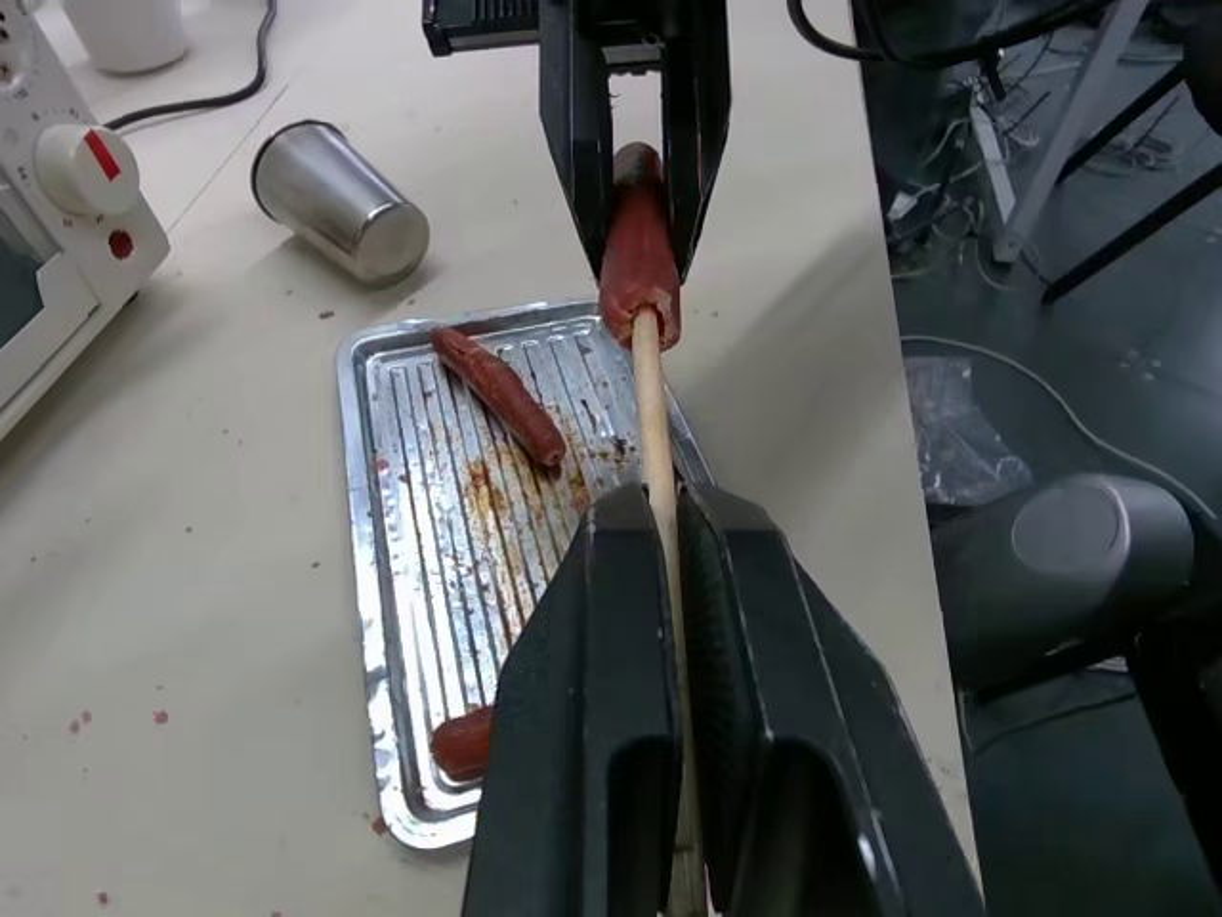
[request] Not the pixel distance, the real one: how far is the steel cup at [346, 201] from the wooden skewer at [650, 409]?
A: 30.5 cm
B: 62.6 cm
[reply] A
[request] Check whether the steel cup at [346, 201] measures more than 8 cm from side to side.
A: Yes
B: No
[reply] B
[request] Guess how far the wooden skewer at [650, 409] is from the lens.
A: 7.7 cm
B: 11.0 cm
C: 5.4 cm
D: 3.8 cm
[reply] B
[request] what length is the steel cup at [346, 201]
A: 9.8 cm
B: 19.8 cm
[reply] A
